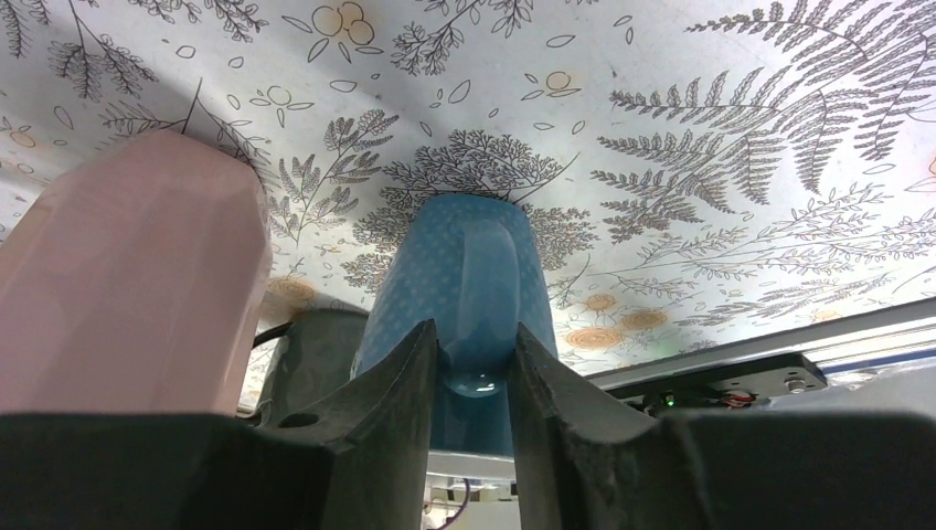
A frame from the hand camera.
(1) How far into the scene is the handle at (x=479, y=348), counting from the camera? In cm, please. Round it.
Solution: 13 centimetres
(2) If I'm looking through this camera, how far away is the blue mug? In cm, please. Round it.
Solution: 14 centimetres
